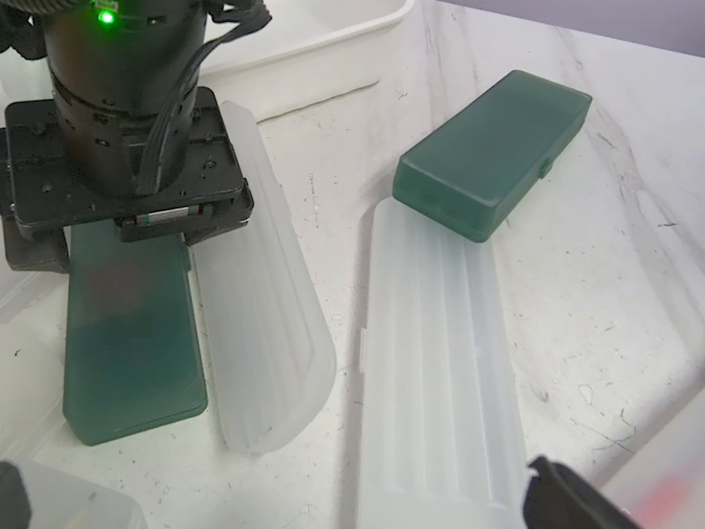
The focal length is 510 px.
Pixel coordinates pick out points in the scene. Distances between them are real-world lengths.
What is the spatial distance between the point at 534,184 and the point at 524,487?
0.21 m

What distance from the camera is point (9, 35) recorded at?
0.15 meters

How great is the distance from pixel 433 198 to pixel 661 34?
439mm

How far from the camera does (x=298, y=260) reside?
33.4 cm

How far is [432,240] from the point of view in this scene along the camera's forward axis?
346mm

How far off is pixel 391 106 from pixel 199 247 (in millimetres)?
222

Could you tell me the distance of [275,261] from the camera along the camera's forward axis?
1.087 feet

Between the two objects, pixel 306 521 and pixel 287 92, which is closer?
pixel 306 521

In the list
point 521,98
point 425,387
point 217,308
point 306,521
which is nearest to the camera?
point 306,521

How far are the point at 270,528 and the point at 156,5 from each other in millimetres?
213

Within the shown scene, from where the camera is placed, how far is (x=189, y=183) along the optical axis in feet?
0.77

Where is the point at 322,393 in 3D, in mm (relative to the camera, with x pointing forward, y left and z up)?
(281, 18, -63)

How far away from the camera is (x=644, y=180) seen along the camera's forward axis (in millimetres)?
408

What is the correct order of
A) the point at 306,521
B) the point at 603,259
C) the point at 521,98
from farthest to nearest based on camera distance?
the point at 521,98
the point at 603,259
the point at 306,521

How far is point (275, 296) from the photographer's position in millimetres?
315

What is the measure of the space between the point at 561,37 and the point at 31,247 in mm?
536

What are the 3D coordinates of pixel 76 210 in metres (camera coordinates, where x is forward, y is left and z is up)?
(0.211, 0.123, 0.022)

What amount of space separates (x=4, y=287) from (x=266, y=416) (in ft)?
0.63

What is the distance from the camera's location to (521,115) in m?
0.39

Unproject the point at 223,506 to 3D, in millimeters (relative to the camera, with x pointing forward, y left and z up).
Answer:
(247, 63, -106)

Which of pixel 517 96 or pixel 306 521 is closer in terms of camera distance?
pixel 306 521

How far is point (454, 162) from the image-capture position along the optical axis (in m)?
0.34
